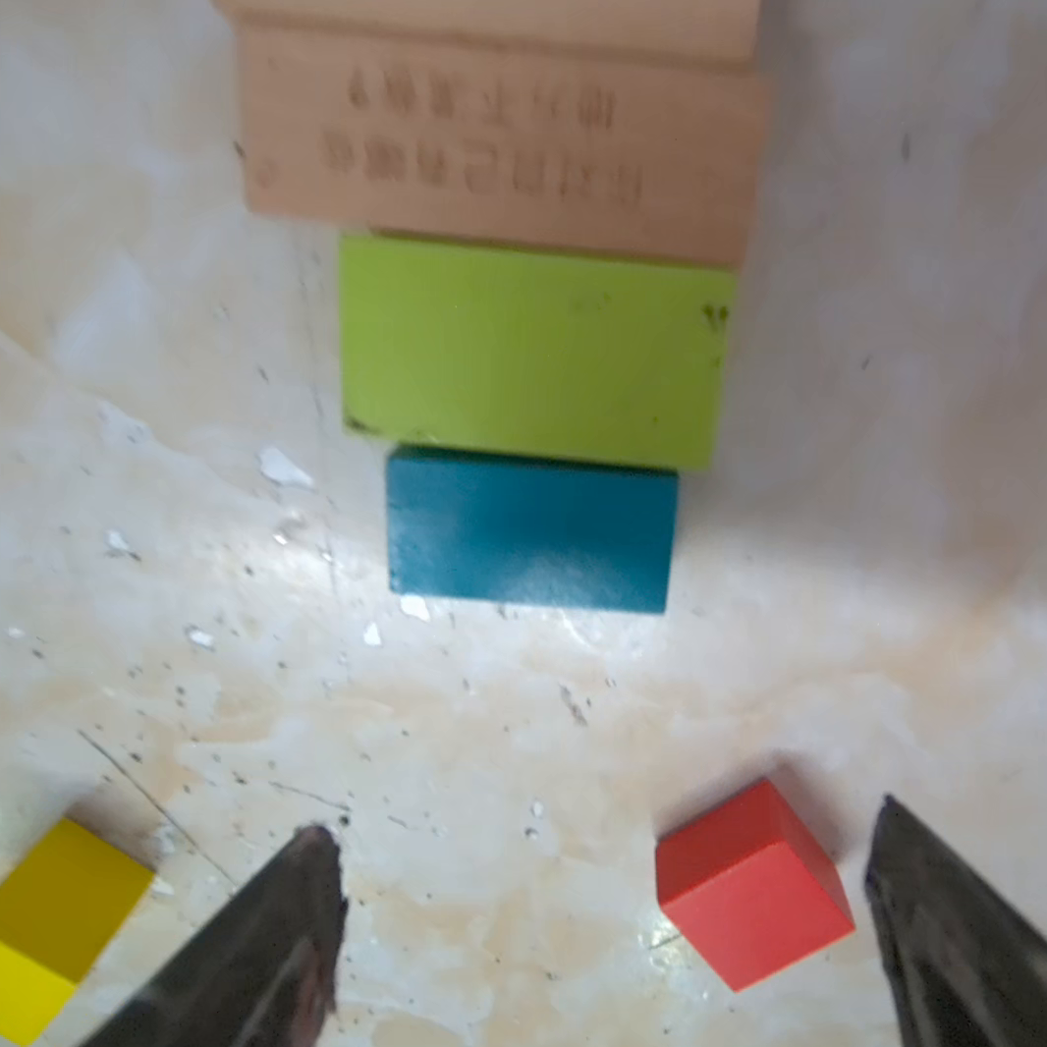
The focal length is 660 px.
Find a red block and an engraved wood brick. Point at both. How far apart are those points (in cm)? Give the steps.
Red block: at (750, 893), depth ≈ 13.6 cm
Engraved wood brick: at (410, 137), depth ≈ 9.5 cm
Offset in the image plane ≈ 13.8 cm
Depth offset = 13.6 - 9.5 = 4.1 cm
Total distance = sqrt(offset in the image plane^2 + depth offset^2) = sqrt(13.8^2 + 4.1^2) = 14.4 cm
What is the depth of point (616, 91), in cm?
9.3
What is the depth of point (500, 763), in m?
0.145
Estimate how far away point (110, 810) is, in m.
0.152
